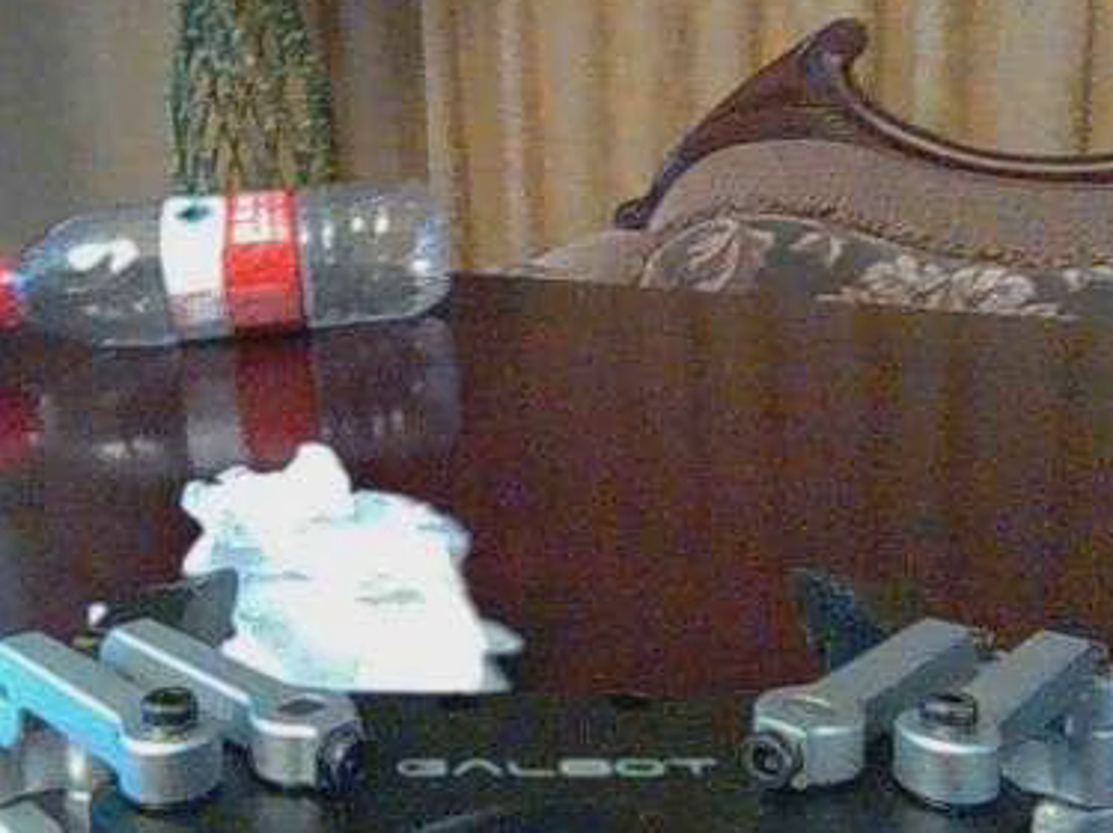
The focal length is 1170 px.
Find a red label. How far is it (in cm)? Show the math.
Pixel: (257, 254)
Edge pixels: (263, 191), (263, 328)
Span in pixels = 328 − 191 = 137 px
Physical span ≈ 5.8 cm
Depth = focal length × physical span ÷ span in pixels = 1170 × 5.8 ÷ 137 = 49.5 cm
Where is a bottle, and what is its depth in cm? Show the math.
Pixel: (185, 269)
Edge pixels: (192, 198), (208, 337)
Span in pixels = √((208 − 192)² + (337 − 198)²) = 140 px
Physical span ≈ 5.9 cm
Depth = focal length × physical span ÷ span in pixels = 1170 × 5.9 ÷ 140 = 49.3 cm
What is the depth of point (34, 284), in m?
0.494
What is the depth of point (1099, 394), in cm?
35.4
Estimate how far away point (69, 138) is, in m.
2.735
